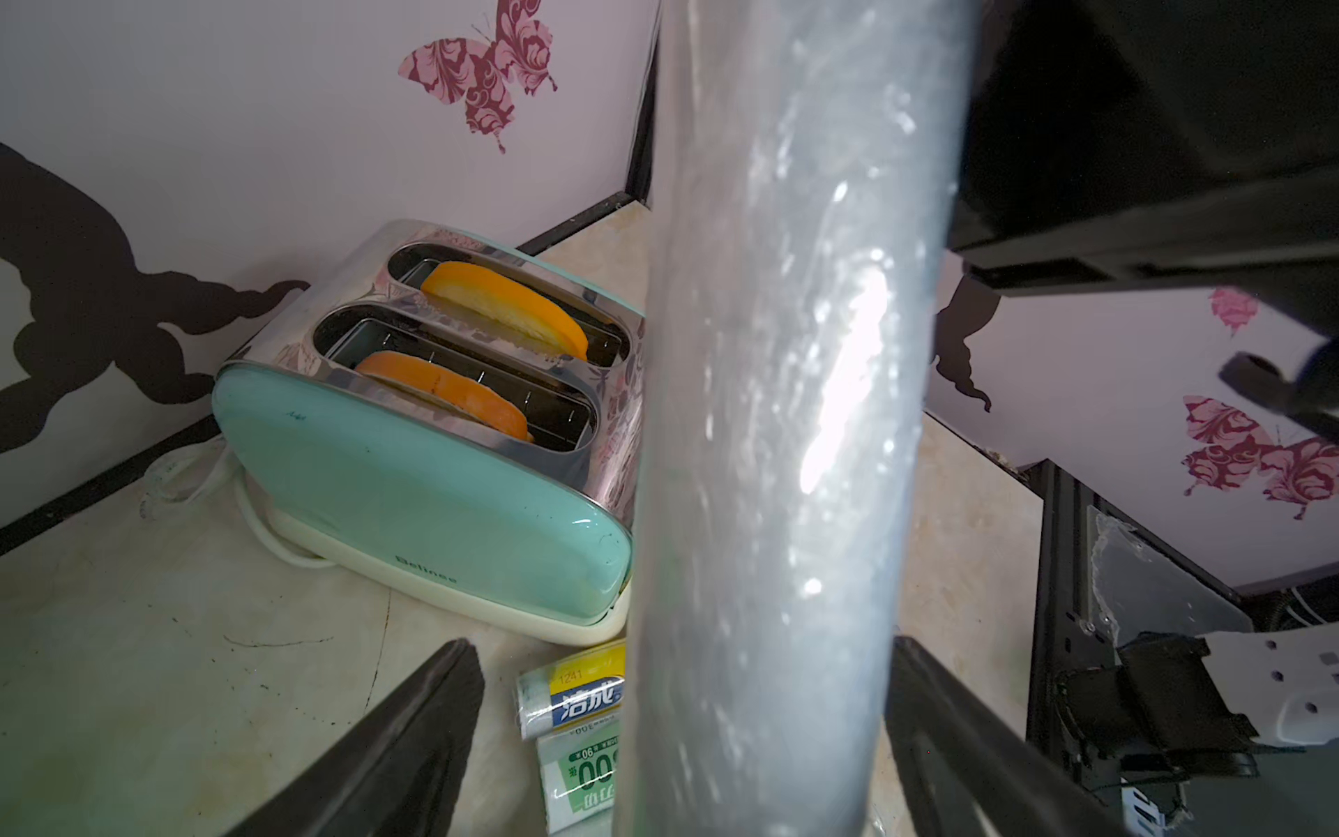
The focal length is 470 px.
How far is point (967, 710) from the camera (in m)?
0.065
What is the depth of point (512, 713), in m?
0.332
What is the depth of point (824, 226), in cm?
6.0
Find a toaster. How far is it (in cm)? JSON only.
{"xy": [476, 518], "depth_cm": 24.7}
